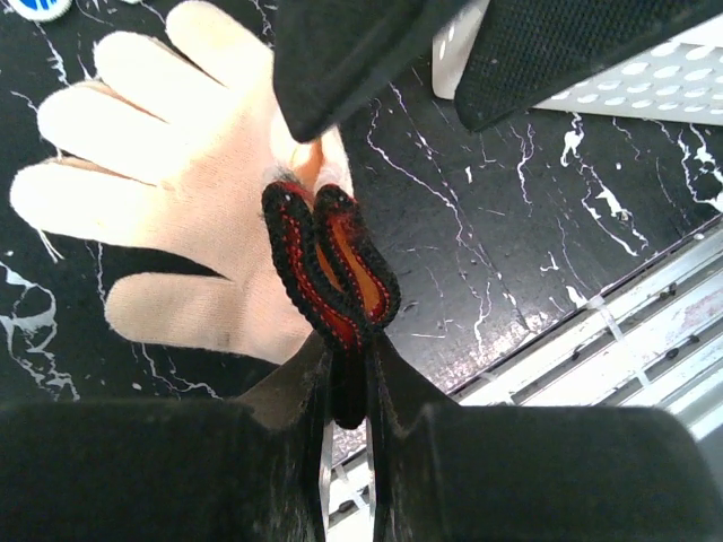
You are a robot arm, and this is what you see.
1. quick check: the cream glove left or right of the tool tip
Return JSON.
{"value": "left"}
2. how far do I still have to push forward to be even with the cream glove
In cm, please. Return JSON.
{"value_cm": 9.3}
